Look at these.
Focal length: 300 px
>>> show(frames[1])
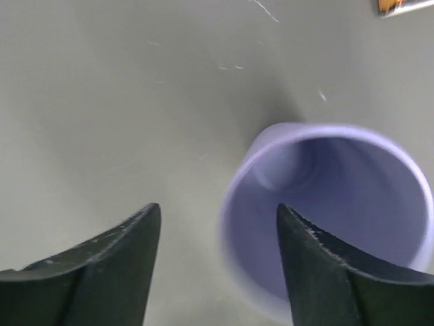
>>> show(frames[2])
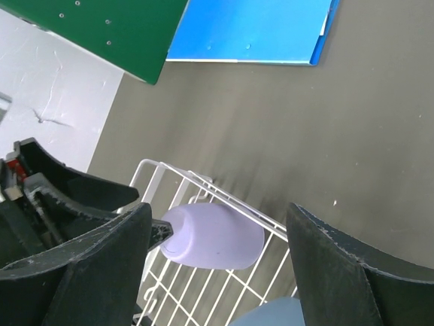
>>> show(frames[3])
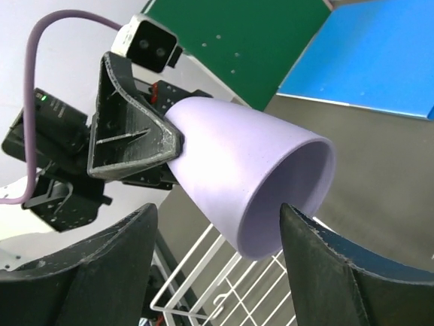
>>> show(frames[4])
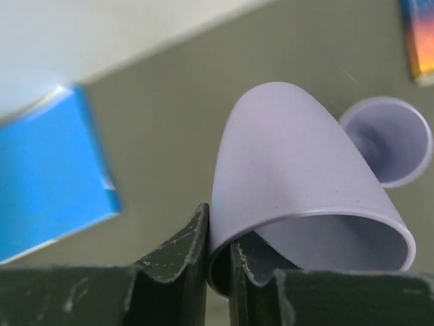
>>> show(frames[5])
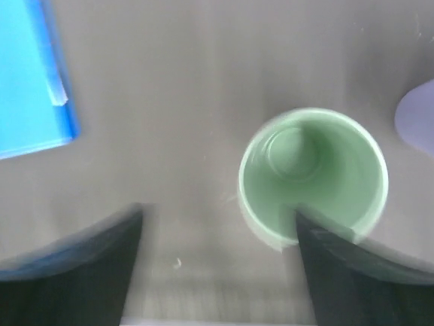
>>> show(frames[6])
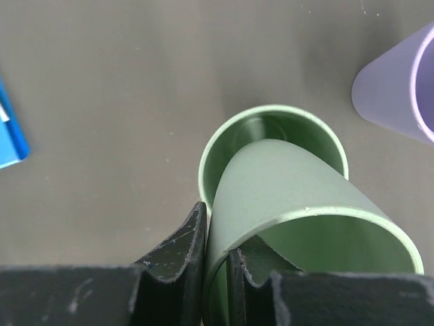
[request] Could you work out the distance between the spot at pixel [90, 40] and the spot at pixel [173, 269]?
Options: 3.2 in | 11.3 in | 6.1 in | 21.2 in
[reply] 11.3 in
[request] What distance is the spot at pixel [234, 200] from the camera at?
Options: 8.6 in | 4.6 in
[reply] 4.6 in
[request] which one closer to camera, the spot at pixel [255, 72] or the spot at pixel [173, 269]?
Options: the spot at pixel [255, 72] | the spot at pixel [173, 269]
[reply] the spot at pixel [173, 269]
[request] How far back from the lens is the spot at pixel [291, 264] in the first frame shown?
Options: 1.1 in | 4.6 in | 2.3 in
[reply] 4.6 in
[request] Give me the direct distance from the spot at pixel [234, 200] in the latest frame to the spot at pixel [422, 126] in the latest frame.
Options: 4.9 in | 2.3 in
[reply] 4.9 in
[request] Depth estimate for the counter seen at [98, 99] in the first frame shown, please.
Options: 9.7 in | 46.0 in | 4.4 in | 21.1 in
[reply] 9.7 in
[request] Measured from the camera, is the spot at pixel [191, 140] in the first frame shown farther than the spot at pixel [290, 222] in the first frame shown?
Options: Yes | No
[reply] Yes
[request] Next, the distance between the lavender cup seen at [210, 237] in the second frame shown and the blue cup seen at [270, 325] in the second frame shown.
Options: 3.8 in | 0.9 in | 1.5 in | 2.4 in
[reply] 3.8 in
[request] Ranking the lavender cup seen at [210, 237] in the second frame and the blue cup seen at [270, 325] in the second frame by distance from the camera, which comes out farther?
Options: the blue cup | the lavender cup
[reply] the lavender cup
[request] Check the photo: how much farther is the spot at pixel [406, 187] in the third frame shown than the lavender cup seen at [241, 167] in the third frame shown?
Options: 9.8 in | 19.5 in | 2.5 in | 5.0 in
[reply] 9.8 in
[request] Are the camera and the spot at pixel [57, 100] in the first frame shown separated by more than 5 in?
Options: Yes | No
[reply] Yes
